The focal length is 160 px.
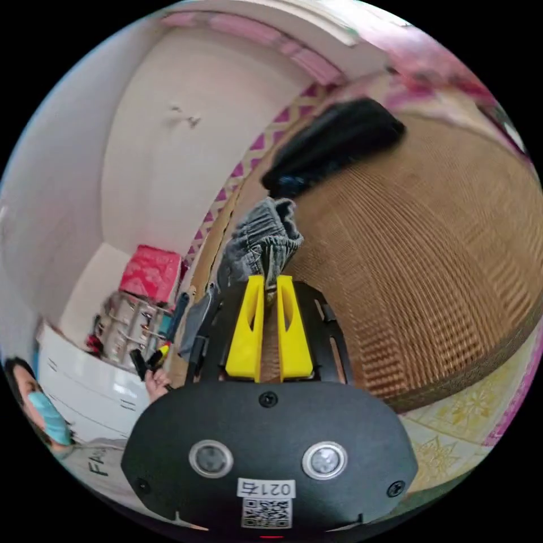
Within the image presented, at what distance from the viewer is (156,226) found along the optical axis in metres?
2.360

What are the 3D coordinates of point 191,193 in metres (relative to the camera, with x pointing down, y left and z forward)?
(-1.191, 1.199, 1.993)

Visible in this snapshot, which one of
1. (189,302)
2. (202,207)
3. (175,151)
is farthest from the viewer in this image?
(202,207)

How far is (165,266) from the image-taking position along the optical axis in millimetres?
2731

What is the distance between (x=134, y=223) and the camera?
221.9 centimetres

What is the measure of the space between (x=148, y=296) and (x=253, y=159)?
276.6 cm

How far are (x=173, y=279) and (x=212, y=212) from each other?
1485 millimetres

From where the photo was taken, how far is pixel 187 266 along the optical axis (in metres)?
3.142

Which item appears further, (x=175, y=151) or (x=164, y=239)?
(x=164, y=239)

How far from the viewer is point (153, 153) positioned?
1.394 metres

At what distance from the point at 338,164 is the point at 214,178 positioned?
1.948 m

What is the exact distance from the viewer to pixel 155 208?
2.091 meters

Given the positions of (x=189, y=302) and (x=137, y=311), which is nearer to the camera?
(x=189, y=302)

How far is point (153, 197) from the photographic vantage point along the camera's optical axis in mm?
1918

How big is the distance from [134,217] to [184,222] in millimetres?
1024

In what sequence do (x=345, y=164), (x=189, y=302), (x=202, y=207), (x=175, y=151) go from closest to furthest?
(x=345, y=164), (x=189, y=302), (x=175, y=151), (x=202, y=207)

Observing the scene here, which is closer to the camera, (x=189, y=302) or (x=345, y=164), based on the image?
(x=345, y=164)

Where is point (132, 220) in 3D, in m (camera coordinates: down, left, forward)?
(-1.008, 2.565, 2.156)

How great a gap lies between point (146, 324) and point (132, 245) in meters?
1.674

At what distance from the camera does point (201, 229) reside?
250.4 centimetres

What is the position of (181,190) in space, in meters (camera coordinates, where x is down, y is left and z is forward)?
(-1.236, 1.343, 1.923)

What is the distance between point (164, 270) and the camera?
269.5cm

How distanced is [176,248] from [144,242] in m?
0.738
